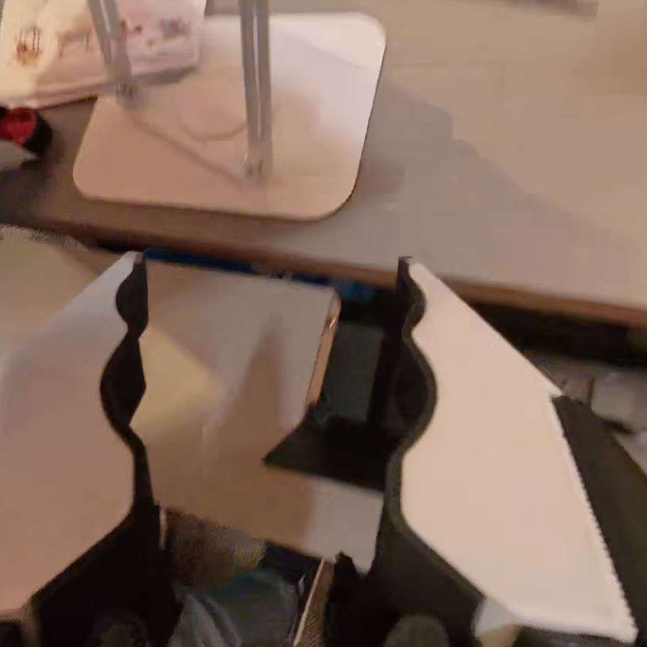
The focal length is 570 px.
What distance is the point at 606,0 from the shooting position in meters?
0.402

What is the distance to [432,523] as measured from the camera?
73 mm

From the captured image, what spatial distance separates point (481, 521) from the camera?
0.073m

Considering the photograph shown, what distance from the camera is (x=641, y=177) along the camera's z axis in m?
0.361

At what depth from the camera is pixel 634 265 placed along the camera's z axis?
0.346 meters

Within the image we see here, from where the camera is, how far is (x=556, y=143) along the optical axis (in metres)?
0.378

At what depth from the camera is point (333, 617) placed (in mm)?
361

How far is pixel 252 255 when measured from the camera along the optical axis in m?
0.395

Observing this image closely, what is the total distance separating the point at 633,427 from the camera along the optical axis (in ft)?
1.328
